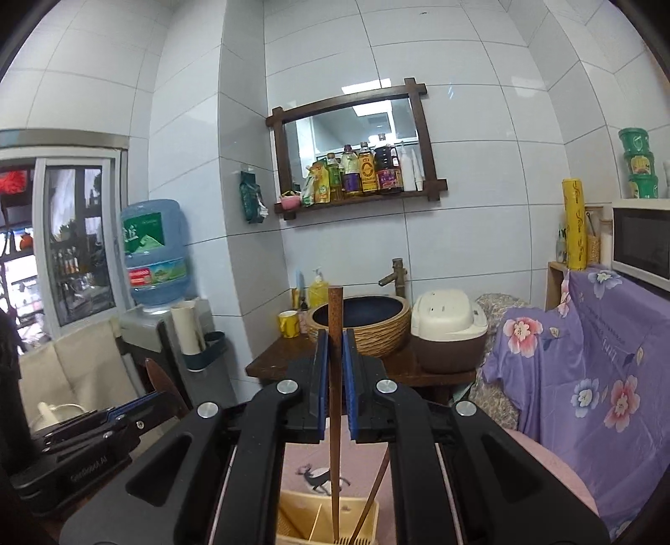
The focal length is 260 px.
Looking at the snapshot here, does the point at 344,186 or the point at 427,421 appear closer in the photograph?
the point at 427,421

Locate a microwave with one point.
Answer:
[640, 242]

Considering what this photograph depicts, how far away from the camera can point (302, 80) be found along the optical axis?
41.40 inches

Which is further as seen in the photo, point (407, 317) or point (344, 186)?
point (344, 186)

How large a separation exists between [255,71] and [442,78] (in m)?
0.937

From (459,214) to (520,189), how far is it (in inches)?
13.18

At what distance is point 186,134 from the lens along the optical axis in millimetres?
836

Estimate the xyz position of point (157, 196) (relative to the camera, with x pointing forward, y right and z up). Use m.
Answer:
(0.939, -0.814, 0.341)

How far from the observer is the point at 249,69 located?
0.948m

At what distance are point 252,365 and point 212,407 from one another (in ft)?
3.000

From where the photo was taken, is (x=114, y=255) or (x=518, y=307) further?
(x=114, y=255)

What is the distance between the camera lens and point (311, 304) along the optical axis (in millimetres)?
1165

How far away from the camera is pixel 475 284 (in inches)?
40.40

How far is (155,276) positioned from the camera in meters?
0.740

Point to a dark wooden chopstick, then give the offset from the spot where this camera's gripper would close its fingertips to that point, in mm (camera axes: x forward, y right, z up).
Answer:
[335, 318], offset (0, -1, 12)

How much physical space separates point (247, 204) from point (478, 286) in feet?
3.397

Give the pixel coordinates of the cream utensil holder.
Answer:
[293,520]

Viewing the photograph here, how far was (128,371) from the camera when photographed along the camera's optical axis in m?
0.774

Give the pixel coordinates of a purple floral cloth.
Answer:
(594, 360)

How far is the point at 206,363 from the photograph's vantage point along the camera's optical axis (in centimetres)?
76.7

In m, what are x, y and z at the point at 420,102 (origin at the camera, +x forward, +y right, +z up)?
(0.902, 0.372, 0.730)
